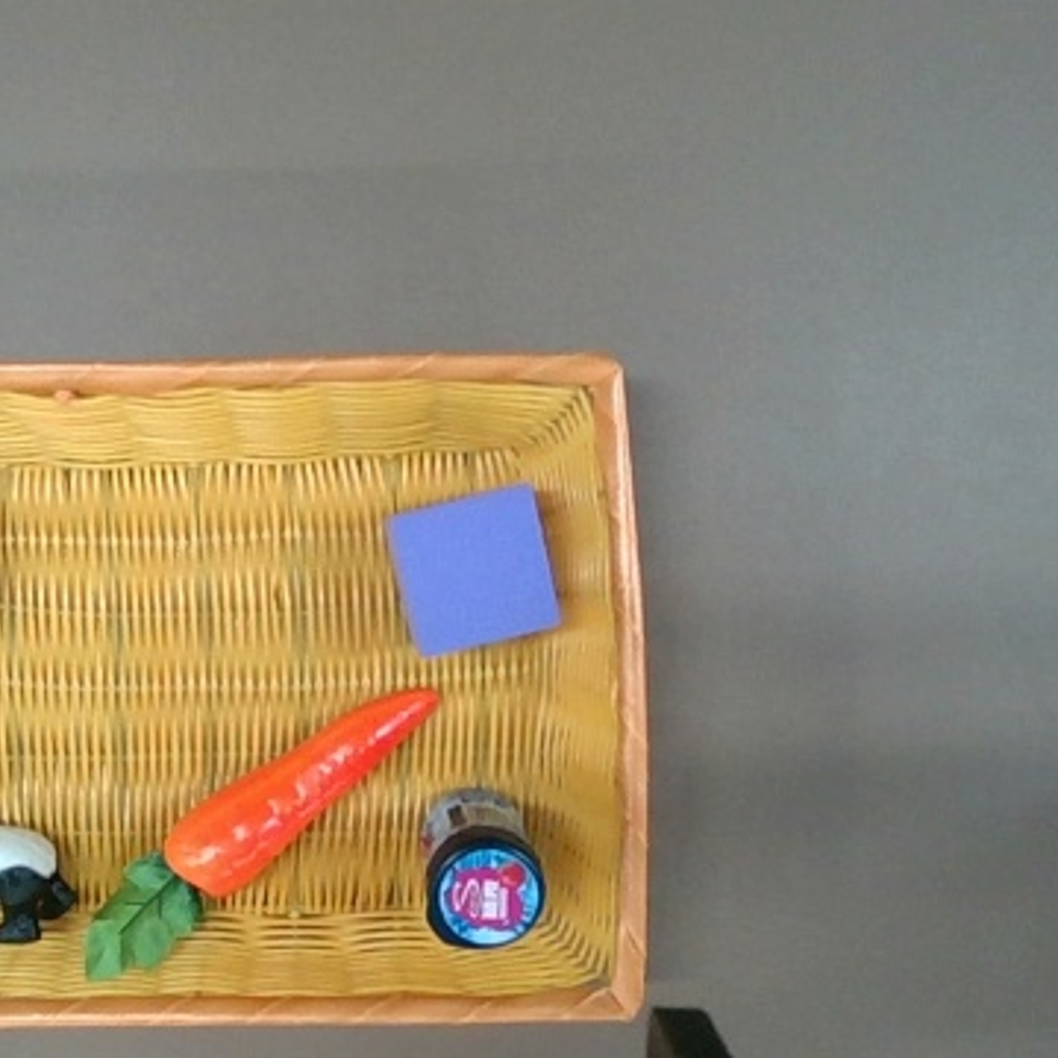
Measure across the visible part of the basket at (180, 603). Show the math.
Physical size ~ 27.8 cm
Edges: (153, 364), (165, 1022)
Apparent size = sqrt((165 - 153)**2 + (1022 - 364)**2) = 658 px
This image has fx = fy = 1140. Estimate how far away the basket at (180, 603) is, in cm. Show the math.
Depth = focal length * physical size / apparent size = 1140 * 27.8 / 658 = 48.2 cm
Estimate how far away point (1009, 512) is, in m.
0.539
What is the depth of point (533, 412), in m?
0.491
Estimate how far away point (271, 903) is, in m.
0.547
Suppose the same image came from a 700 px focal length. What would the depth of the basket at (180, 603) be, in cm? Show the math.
Depth = focal length * physical size / apparent size = 700 * 27.8 / 658 = 29.6 cm
